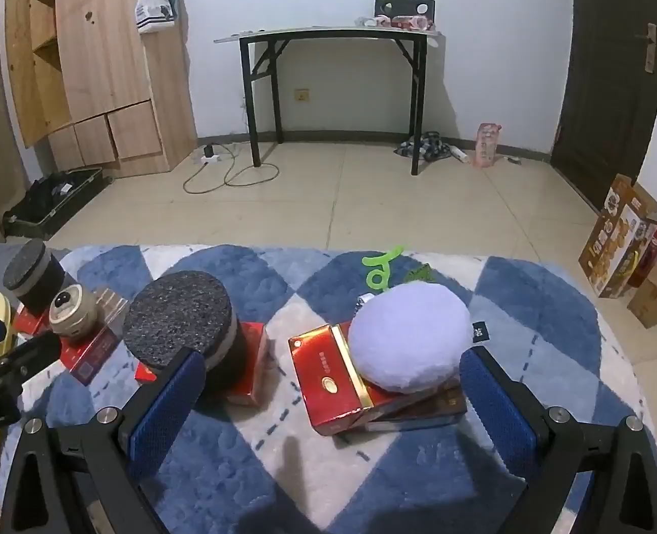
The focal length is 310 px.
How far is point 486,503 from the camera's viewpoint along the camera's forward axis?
14.0 cm

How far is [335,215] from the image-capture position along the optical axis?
4.391 ft

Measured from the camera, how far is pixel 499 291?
10.39 inches

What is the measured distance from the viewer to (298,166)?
5.471 ft

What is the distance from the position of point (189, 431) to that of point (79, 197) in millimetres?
1984

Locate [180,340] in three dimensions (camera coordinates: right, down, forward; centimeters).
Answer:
(-8.5, 4.2, 16.4)

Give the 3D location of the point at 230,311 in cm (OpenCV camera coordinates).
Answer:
(-5.9, 2.7, 18.3)

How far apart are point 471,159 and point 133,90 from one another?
2.09m

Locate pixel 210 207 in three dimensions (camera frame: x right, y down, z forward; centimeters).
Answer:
(-56.2, -28.2, 142.2)

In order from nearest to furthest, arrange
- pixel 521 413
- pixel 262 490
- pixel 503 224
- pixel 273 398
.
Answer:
pixel 521 413
pixel 262 490
pixel 273 398
pixel 503 224

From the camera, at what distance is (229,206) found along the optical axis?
1.41 metres

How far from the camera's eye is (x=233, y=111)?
73.86 inches

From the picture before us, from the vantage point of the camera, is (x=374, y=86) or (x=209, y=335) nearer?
(x=209, y=335)

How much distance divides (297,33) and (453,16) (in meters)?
0.93

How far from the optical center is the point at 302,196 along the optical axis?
1454 millimetres

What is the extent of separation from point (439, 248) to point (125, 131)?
1.91 meters

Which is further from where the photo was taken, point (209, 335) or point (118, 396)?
point (118, 396)

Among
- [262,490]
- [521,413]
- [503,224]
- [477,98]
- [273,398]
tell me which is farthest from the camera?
[477,98]

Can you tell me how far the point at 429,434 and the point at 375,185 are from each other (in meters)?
1.44

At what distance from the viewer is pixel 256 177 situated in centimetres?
160.5

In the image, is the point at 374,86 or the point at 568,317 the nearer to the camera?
the point at 568,317

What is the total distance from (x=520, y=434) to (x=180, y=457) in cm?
21.2

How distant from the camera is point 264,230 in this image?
1276 mm
